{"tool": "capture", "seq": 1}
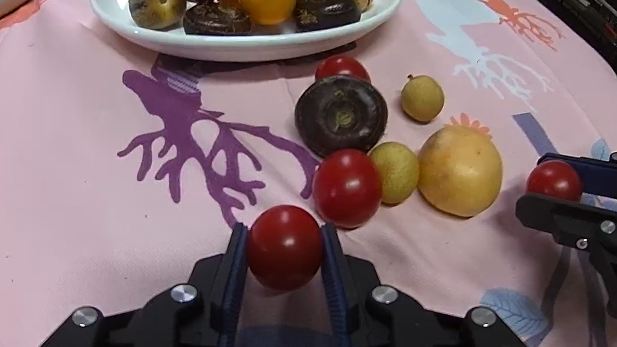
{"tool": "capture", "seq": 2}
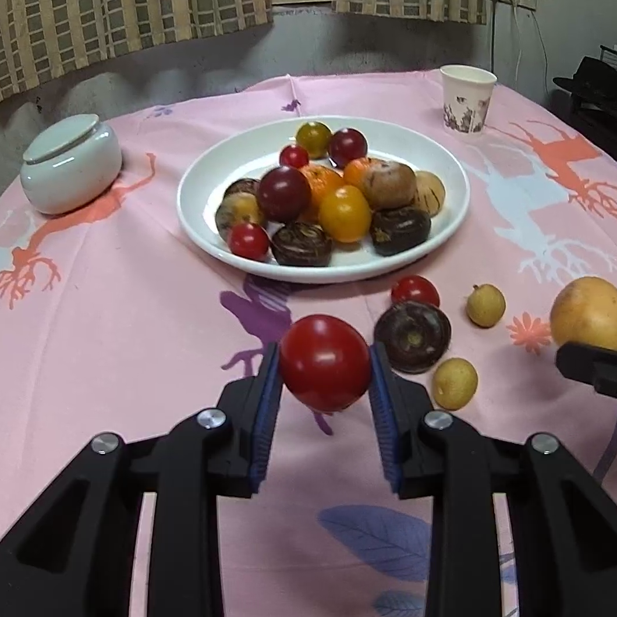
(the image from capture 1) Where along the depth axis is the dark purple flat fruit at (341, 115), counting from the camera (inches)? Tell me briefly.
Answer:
The dark purple flat fruit at (341, 115) sits about 5.9 in away.
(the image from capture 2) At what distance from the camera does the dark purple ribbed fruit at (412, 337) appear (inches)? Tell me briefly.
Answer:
The dark purple ribbed fruit at (412, 337) sits about 7.4 in away.
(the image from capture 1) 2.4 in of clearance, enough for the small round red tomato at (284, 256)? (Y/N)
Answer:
Y
